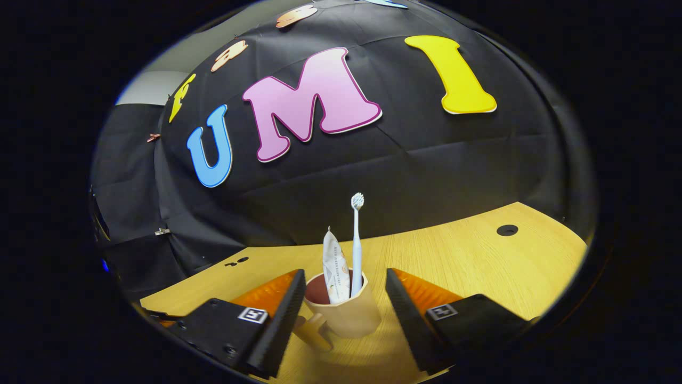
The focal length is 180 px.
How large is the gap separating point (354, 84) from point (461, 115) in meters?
0.272

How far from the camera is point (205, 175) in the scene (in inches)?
21.23

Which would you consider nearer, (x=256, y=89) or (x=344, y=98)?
(x=344, y=98)

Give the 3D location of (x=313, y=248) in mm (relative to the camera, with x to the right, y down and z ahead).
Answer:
(-91, 193, 529)

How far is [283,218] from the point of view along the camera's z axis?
0.545 meters

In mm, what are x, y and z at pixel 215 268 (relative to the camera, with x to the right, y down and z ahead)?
(-523, 336, 507)

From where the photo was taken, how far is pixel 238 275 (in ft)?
1.382

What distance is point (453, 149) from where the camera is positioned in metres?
0.323

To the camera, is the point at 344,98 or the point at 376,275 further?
the point at 344,98

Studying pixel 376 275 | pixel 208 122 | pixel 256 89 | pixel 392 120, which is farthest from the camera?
pixel 208 122

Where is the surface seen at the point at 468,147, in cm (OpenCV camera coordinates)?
(30.1, -13.2, 30.9)

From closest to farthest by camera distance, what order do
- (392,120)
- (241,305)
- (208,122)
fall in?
(241,305)
(392,120)
(208,122)

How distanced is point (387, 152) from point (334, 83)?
24.0 centimetres

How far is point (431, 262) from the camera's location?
257mm

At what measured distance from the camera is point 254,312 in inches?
2.46

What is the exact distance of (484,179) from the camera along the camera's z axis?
32.0 cm

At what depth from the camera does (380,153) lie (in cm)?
37.9

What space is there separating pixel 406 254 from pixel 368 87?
43.3cm

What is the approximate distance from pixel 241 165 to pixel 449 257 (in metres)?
0.629

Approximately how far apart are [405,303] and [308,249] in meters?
0.489

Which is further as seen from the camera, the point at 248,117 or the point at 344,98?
the point at 248,117

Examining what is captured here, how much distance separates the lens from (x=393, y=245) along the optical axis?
38.4 cm

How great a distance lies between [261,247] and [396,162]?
0.676m
